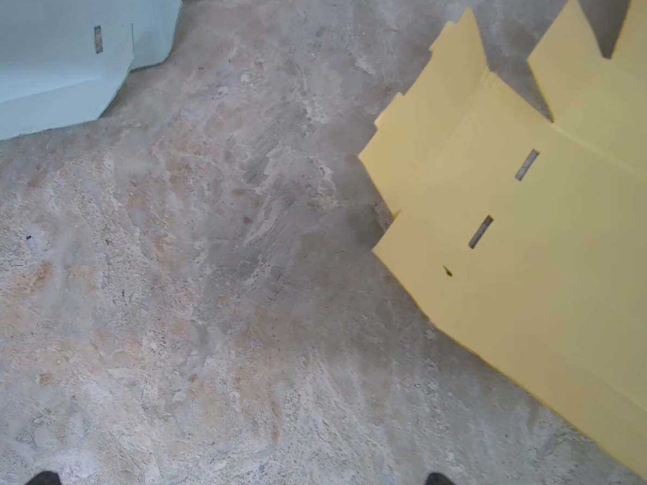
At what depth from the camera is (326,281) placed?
219 mm

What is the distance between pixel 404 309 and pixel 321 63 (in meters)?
0.153

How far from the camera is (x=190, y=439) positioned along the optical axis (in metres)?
0.188

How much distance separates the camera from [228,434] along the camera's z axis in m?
0.192

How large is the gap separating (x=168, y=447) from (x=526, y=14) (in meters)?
0.321

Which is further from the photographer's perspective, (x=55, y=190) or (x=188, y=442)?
(x=55, y=190)

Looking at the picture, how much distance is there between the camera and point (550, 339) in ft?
0.739

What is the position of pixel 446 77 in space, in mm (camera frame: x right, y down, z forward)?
(58, -77, 218)

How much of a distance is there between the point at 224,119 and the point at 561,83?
18.6cm

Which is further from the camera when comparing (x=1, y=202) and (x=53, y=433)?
(x=1, y=202)

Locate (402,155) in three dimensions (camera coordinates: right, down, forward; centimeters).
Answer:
(3.6, -4.0, 20.9)

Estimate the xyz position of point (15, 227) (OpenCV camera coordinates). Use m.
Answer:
(-0.202, -0.012, 0.204)

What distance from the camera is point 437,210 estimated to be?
0.227m

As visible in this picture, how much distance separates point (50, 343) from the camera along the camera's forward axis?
0.621 feet

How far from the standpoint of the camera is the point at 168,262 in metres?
0.210

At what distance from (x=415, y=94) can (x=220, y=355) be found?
0.535 feet

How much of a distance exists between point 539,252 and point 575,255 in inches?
0.70

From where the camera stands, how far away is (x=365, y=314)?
8.55 inches

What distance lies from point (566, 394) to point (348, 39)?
0.222 meters

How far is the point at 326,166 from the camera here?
23.6 cm
